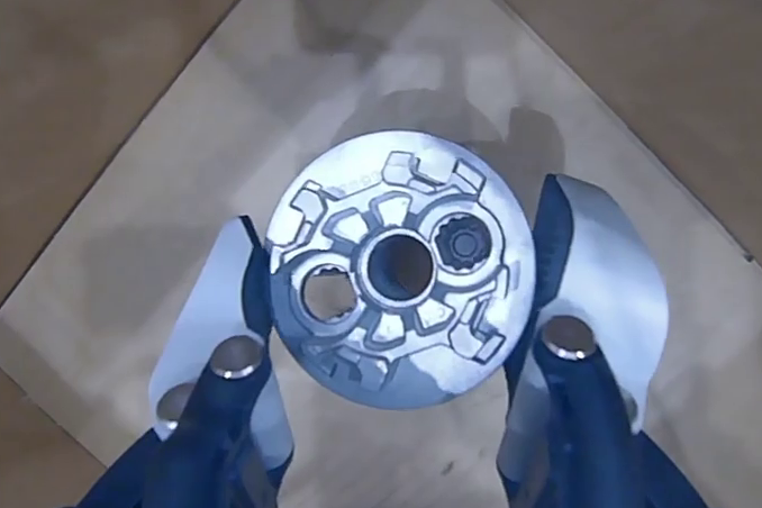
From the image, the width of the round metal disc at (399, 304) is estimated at 5.2 centimeters.
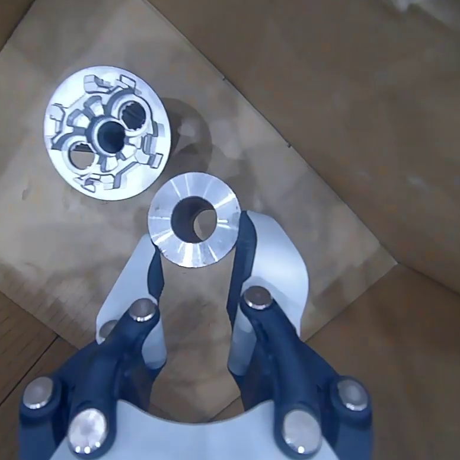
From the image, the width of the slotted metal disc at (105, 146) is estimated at 5.7 centimeters.
